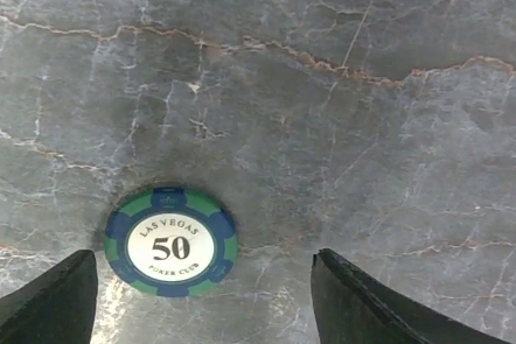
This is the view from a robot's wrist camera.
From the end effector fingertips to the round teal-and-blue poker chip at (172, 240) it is 0.4 in.
